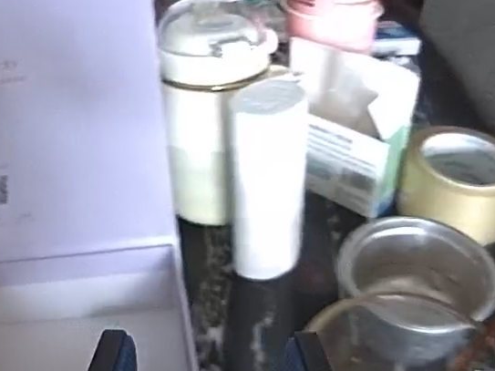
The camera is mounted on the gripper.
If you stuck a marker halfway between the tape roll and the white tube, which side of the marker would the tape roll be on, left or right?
right
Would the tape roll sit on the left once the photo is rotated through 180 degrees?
yes
